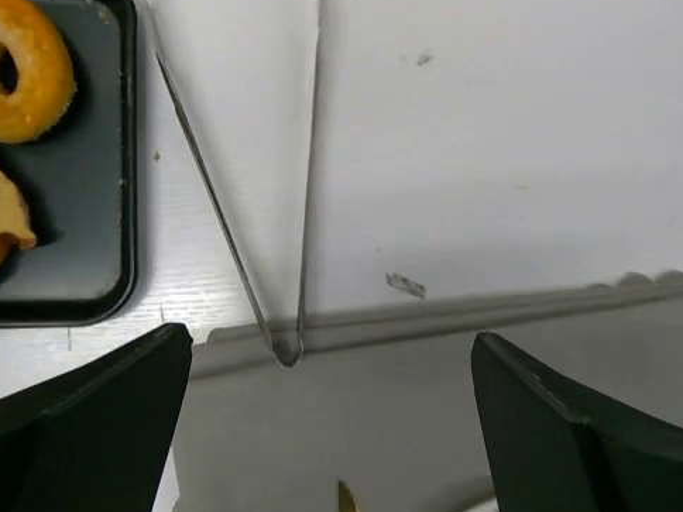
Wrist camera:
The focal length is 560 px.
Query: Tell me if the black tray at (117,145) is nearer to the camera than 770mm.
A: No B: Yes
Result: B
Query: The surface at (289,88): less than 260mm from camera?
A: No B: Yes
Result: A
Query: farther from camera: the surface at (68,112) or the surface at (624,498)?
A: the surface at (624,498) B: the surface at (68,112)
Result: B
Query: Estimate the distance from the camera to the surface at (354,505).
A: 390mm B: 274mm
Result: A
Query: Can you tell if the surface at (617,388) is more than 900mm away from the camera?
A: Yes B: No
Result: B
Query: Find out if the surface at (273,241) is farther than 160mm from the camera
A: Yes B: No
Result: A
